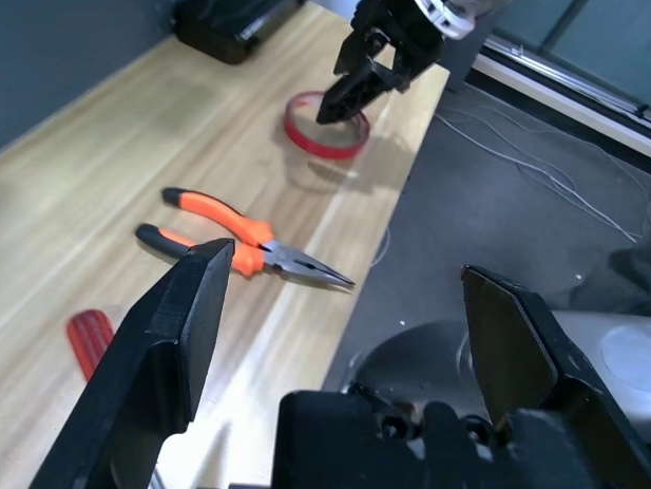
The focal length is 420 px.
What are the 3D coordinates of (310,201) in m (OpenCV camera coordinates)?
(-0.013, -0.039, 0.375)

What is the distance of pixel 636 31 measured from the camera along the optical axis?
1.622 m

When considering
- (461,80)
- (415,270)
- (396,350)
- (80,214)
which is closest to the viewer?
(80,214)

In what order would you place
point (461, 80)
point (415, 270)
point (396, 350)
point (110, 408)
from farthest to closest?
point (461, 80) > point (415, 270) > point (396, 350) > point (110, 408)

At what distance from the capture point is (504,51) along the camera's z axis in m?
1.740

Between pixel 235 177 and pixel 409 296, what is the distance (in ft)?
2.558

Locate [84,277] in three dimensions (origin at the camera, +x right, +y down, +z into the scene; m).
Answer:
(-0.167, 0.023, 0.288)

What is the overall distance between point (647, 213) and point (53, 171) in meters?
1.893

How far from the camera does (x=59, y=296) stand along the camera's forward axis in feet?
0.910

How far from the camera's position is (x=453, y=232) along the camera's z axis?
1235mm

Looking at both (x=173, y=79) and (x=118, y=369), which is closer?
(x=118, y=369)

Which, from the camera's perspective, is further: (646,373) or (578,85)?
(578,85)

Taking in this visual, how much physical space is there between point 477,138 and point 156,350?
1.675 meters

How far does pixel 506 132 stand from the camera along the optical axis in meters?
1.654

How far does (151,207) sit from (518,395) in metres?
0.306

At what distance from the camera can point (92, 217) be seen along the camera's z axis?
31.5 cm

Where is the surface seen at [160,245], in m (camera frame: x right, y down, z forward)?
(-0.117, 0.001, 0.297)

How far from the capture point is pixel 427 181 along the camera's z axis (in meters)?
1.343

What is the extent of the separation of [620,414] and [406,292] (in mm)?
1010

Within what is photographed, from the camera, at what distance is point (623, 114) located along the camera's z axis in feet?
5.663

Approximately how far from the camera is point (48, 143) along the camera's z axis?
341mm

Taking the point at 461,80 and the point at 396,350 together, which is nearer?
the point at 396,350
